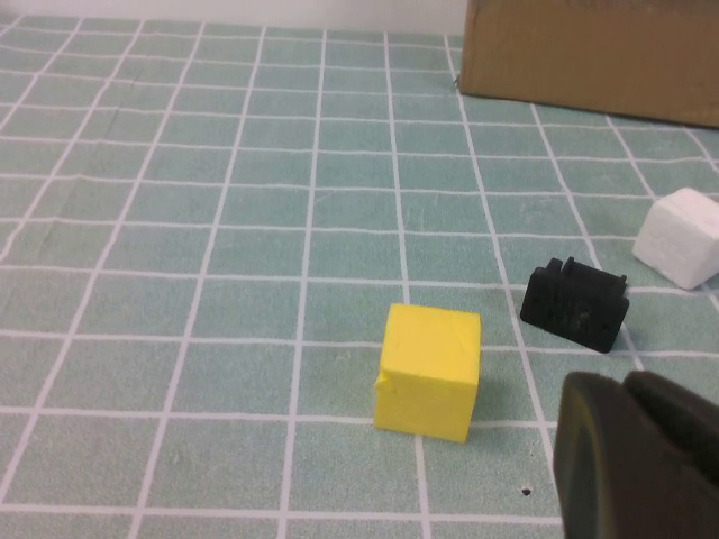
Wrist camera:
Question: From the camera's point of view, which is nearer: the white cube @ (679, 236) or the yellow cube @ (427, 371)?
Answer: the yellow cube

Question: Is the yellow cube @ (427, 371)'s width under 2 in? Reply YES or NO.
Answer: YES

